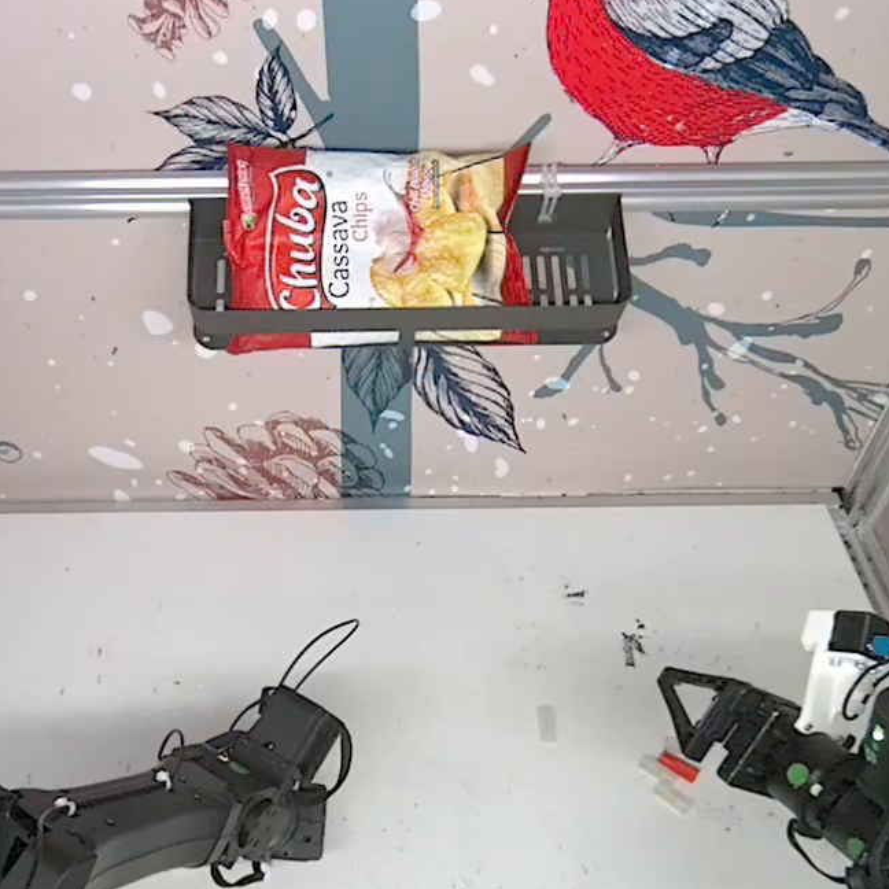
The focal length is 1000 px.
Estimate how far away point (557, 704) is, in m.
1.054
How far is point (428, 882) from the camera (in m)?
0.924
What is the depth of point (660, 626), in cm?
111.4
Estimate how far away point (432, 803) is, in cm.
97.7
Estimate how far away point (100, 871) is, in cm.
53.3
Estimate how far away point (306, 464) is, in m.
1.237
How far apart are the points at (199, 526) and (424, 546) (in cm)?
28.8
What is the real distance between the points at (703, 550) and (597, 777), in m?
0.354
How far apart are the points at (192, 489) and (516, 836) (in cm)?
59.4
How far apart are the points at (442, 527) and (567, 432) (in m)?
0.189
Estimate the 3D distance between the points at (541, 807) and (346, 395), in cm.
51.8
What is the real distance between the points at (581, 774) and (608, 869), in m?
0.097
